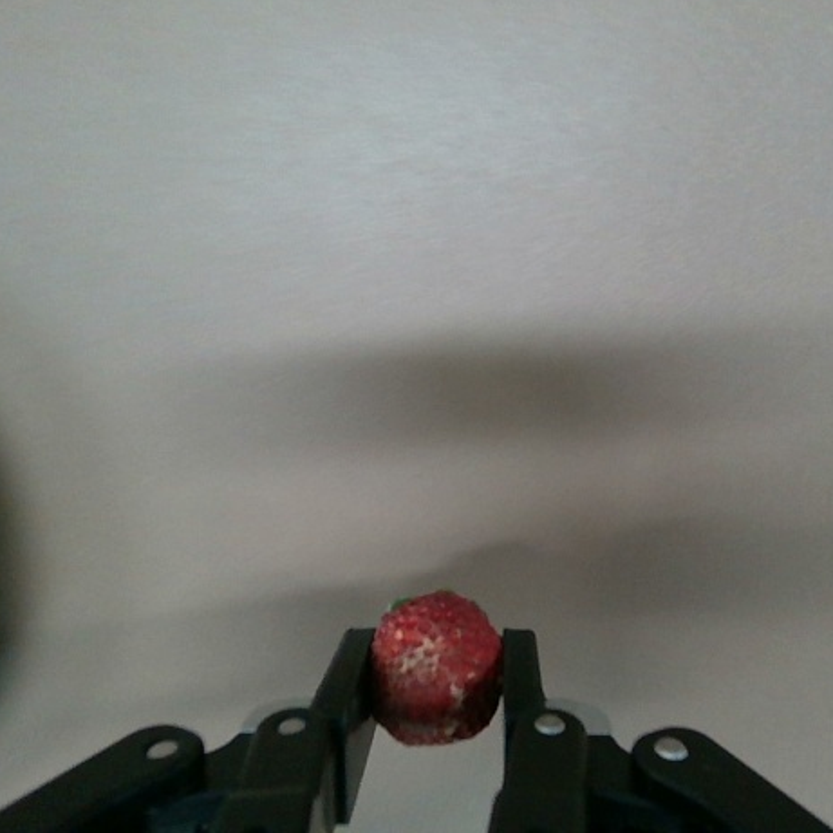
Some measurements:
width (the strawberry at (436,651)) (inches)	1.0
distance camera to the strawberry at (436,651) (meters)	0.136
